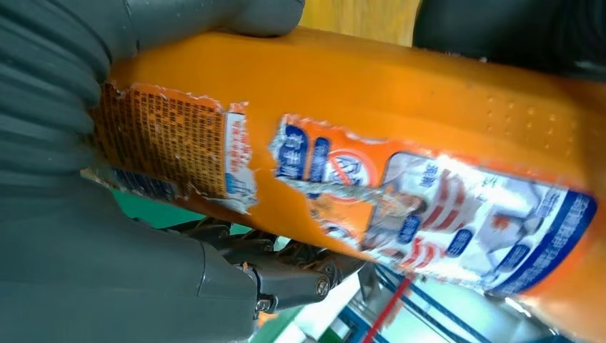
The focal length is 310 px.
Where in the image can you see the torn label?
[400,208]

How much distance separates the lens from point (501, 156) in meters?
0.088

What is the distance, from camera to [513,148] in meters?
0.088

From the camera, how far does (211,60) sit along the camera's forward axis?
0.101 m

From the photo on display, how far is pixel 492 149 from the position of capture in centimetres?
8.9
